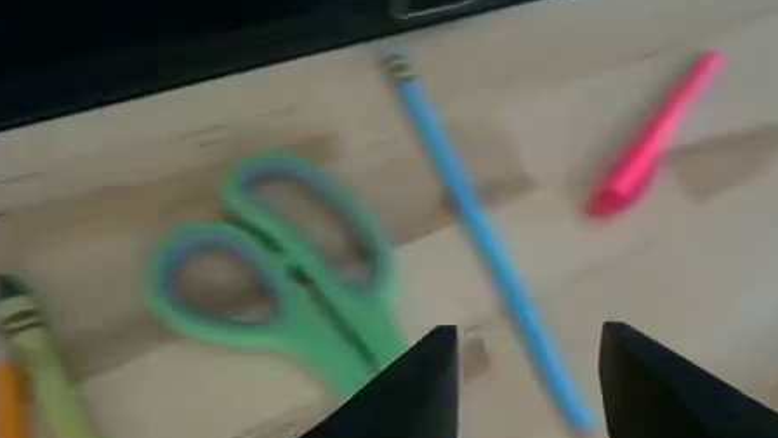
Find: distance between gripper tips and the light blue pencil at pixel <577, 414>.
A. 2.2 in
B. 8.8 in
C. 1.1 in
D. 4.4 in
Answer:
D
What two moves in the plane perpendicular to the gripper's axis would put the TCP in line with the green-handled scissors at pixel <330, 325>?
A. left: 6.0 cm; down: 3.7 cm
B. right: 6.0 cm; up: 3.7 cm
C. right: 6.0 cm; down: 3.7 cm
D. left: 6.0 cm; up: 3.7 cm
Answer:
A
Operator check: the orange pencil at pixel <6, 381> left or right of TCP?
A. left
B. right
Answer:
A
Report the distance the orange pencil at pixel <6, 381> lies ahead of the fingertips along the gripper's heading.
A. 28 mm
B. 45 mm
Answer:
B
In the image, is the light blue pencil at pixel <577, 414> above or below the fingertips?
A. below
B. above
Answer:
A
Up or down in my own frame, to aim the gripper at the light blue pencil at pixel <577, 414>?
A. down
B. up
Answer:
A
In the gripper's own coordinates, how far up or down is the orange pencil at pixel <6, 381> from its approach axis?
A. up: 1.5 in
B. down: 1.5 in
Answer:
B
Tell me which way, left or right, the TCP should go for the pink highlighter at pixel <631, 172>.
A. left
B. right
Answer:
B
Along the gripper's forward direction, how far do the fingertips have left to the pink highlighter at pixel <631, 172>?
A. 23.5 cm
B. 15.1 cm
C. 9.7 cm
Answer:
B
